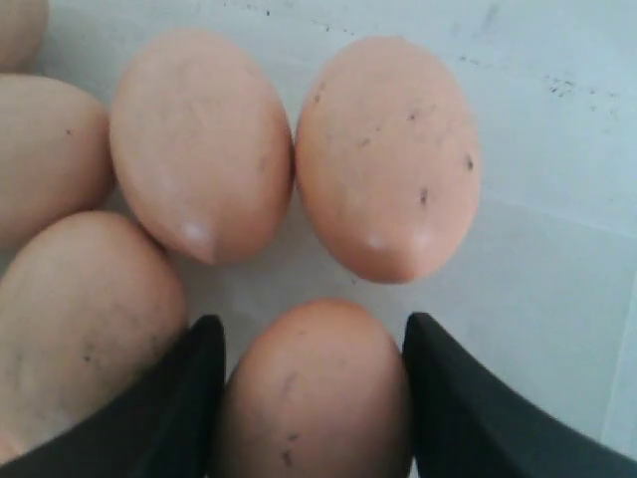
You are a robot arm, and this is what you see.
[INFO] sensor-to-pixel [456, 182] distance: 9.8cm
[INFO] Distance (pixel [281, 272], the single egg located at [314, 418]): 5.9cm
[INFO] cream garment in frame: Nope
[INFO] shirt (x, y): Not found
